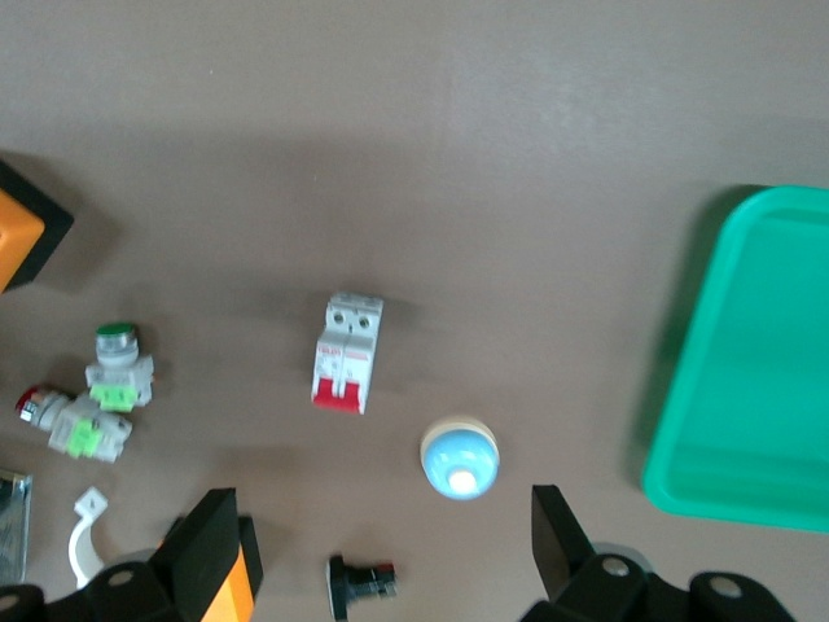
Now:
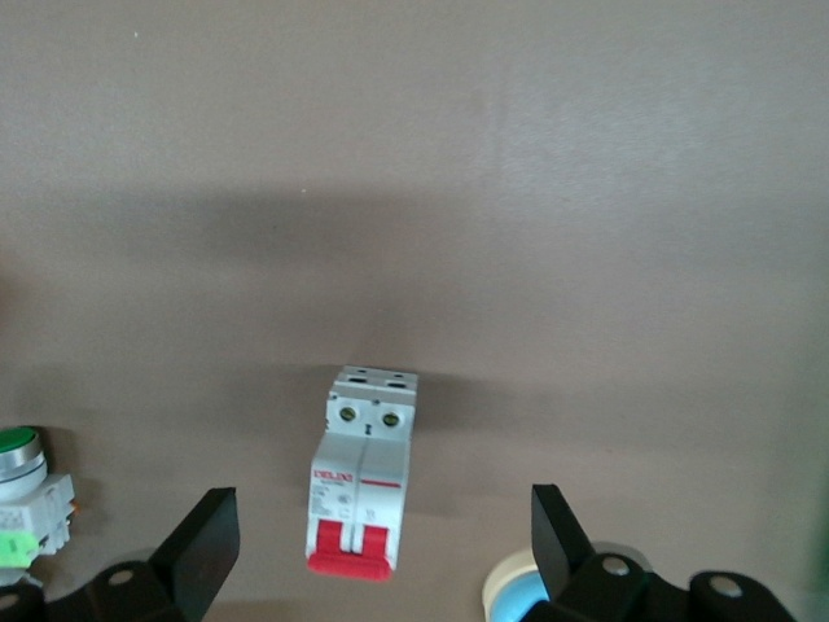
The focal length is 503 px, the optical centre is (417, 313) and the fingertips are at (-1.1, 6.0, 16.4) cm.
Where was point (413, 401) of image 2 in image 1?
[379, 313]
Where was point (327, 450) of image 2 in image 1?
[326, 337]
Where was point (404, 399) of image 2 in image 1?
[373, 312]
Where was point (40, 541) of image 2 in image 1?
[138, 394]
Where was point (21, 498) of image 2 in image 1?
[127, 365]
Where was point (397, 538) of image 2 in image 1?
[365, 393]
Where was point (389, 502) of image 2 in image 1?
[361, 369]
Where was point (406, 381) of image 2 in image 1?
[375, 303]
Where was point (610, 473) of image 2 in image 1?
[505, 371]
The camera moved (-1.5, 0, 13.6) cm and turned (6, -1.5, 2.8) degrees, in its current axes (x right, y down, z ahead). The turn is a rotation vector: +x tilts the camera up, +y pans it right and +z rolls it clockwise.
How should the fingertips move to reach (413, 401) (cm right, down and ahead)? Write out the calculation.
Match in image 1: (379, 313)
Lens distortion: small
Without the rotation = (379, 313) rotated by (-6, 1.5, -2.8) degrees = (393, 367)
Shift in y = 367 − 401 = -34 px
Pixels from centre = 367 − 313 = 54 px
Depth = (focal length × move down − pixels from centre × move ahead) / shift = (503 × 0 − 54 × 13.6) / (-34) = (0 − 734.4) / (-34) = -734.4 / (-34) = 21.6 cm
Right of the camera = (x − centre x) × depth / focal length = (413 − 417) × 21.6 / 503 = -0.2 cm
Down from the camera = (y − centre y) × depth / focal length = (401 − 313) × 21.6 / 503 = 3.8 cm
From the fingertips = (right, down, depth) − fingertips = (-0.2, 3.8, 21.6) − (-1.1, 6.0, 16.4) = (0.9, -2.2, 5.2) cm
If I closed now, would that point be between the fingertips? no
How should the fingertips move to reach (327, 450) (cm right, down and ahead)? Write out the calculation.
Match in image 1: (326, 337)
Lens distortion: small
Without the rotation = (326, 337) rotated by (-6, 1.5, -2.8) degrees = (341, 394)
Shift in y = 394 − 450 = -56 px
Pixels from centre = 394 − 313 = 81 px
Depth = (focal length × move down − pixels from centre × move ahead) / shift = (503 × 0 − 81 × 13.6) / (-56) = (0 − 1101.6) / (-56) = -1101.6 / (-56) = 19.7 cm
Right of the camera = (x − centre x) × depth / focal length = (327 − 417) × 19.7 / 503 = -3.5 cm
Down from the camera = (y − centre y) × depth / focal length = (450 − 313) × 19.7 / 503 = 5.4 cm
From the fingertips = (right, down, depth) − fingertips = (-3.5, 5.4, 19.7) − (-1.1, 6.0, 16.4) = (-2.4, -0.6, 3.3) cm
If I closed now, would that point be between the fingertips? no
